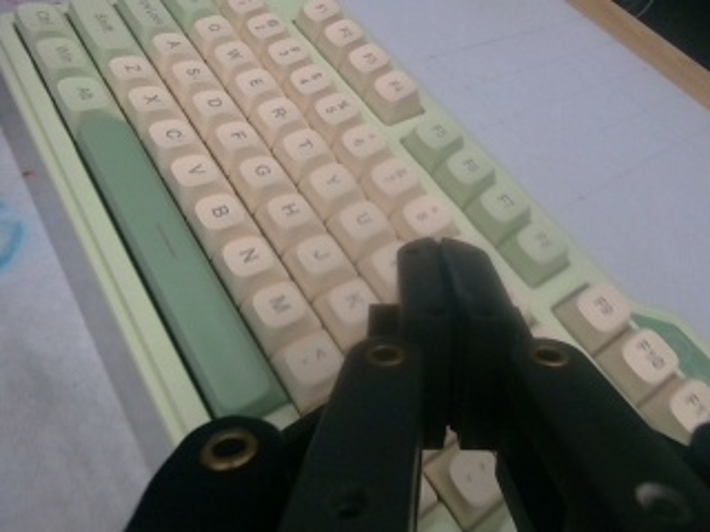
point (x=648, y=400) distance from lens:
5.2 inches
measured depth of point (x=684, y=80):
13.1 inches
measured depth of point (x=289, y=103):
7.2 inches
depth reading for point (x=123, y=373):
6.0 inches
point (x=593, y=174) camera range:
9.4 inches
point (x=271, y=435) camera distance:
2.5 inches
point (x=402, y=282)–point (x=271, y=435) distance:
1.6 inches
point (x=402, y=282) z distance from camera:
3.7 inches
